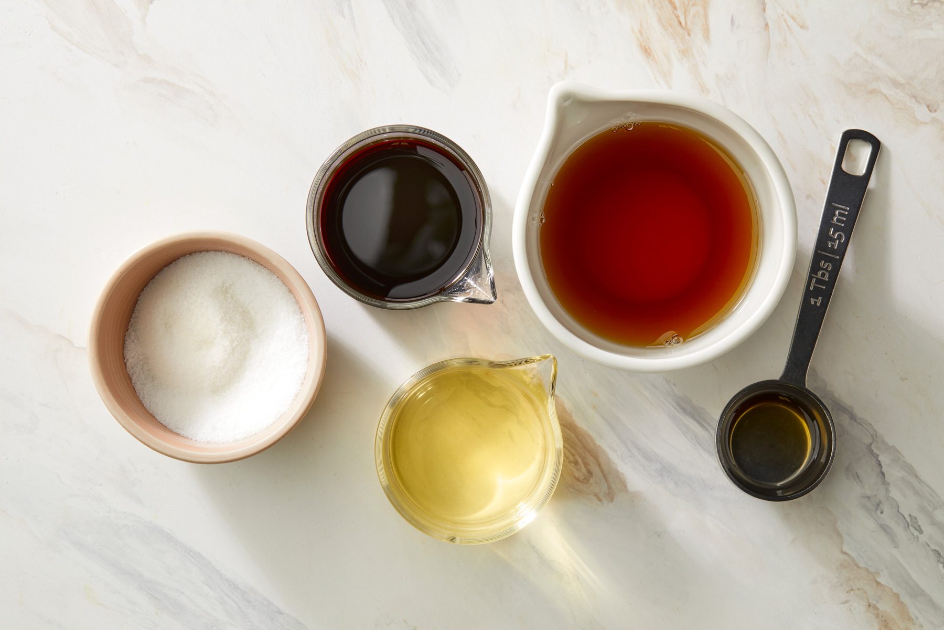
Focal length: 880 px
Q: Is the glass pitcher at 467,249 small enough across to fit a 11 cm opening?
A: Yes.
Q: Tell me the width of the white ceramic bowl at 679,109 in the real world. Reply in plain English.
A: I'd say 9.4 cm.
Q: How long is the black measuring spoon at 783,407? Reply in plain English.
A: Around 13.4 cm, longest side.
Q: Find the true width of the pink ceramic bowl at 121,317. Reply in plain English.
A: About 7.7 cm.
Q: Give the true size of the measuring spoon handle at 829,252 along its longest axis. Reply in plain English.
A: Best guess, 9.1 cm.
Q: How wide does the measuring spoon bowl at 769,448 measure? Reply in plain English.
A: Somewhere near 4.2 cm.
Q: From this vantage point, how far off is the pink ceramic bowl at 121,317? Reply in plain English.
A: I'd say 29.6 cm.
